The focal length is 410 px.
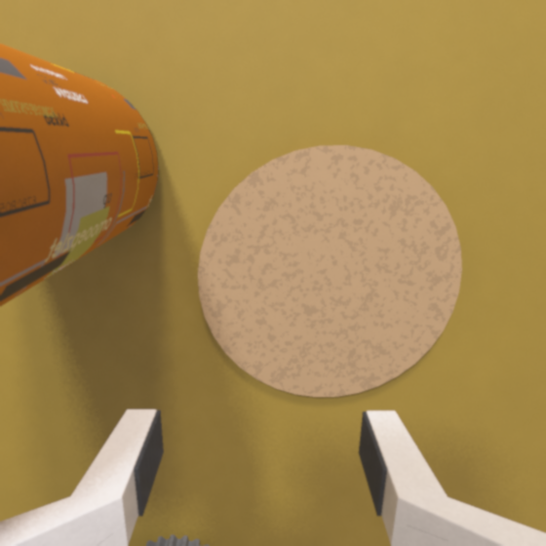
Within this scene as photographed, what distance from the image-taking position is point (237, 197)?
0.143 metres

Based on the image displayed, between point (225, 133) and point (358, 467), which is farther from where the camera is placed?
point (358, 467)

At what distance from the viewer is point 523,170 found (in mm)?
146

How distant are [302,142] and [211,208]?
3.9 centimetres

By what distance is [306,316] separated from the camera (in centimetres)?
15.7

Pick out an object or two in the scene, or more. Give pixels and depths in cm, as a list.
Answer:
- coaster (330, 270): 15.2 cm

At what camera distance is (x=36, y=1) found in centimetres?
12.8

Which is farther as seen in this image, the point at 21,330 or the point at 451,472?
the point at 451,472

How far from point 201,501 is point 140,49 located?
0.183m

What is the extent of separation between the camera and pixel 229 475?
183 millimetres

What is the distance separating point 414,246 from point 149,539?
0.178m

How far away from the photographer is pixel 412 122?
14.1cm

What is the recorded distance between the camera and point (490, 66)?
0.136 meters

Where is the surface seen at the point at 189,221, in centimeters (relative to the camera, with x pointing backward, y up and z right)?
(-14.9, 1.8, -3.0)

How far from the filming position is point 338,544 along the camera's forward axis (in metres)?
0.196

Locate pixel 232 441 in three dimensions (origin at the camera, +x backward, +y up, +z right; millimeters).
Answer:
(-178, -72, -17)

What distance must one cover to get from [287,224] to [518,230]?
8.6cm

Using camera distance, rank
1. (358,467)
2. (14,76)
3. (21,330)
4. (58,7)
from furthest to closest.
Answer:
(358,467) > (21,330) > (58,7) > (14,76)
